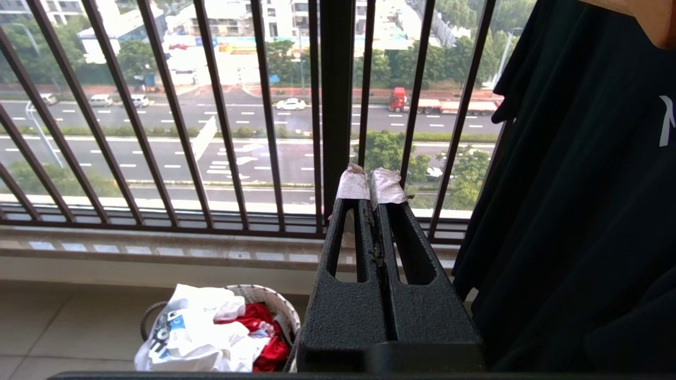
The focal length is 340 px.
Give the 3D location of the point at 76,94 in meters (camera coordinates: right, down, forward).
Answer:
(-0.693, -0.260, 0.901)

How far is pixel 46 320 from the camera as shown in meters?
1.202

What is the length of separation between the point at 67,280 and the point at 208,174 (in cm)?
75.2

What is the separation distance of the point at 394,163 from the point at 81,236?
1.130m

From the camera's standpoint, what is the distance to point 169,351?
0.736 meters

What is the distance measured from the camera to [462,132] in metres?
0.935

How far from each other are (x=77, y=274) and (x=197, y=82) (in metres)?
0.923

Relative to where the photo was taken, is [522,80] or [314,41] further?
[314,41]

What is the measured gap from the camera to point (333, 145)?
987 millimetres

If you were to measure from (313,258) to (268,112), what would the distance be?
1.685 feet

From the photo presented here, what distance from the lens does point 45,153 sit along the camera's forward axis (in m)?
1.048

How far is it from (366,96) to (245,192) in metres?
0.527

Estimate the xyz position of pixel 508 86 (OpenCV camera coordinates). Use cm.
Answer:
(27.8, -17.3, 55.2)

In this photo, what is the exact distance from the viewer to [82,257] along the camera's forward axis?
46.88 inches

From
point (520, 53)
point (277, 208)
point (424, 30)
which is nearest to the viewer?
point (520, 53)

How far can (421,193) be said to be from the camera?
1.097 metres

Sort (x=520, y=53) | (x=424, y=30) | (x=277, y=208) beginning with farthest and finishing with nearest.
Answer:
1. (x=277, y=208)
2. (x=424, y=30)
3. (x=520, y=53)

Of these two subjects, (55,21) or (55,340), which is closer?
(55,21)

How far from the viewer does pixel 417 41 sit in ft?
2.571

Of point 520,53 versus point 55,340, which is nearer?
point 520,53

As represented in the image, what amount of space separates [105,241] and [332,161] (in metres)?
0.866

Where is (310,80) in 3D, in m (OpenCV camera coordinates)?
(-0.069, -0.286, 0.873)

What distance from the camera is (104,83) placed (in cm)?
89.0
